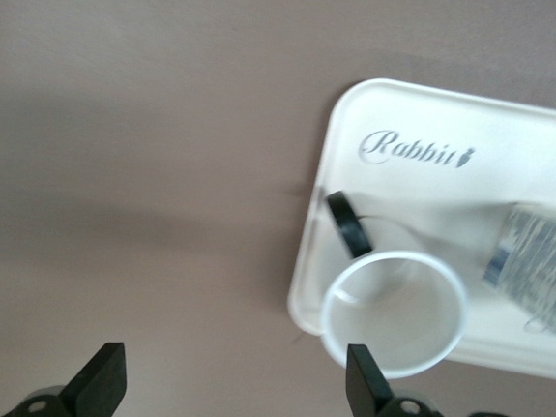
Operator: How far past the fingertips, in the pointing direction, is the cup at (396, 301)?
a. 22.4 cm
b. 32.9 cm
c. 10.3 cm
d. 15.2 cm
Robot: d
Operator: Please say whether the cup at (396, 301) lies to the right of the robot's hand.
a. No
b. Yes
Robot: b
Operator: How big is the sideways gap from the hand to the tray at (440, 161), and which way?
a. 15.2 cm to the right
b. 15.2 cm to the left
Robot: a
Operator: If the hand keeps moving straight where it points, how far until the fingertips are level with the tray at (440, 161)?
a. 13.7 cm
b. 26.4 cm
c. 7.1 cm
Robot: a
